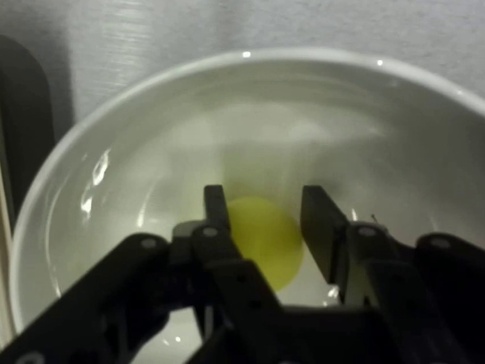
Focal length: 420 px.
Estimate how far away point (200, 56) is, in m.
0.184
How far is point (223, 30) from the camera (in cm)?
17.9
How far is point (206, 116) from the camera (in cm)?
16.7
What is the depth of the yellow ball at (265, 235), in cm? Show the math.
True size ~ 3.9 cm
Edges: (233, 200), (297, 270)
Size in pixels = sqrt((297 - 233)**2 + (270 - 200)**2) = 95 px
Depth = focal length * true size / size in pixels = 420 * 3.9 / 95 = 17.2 cm
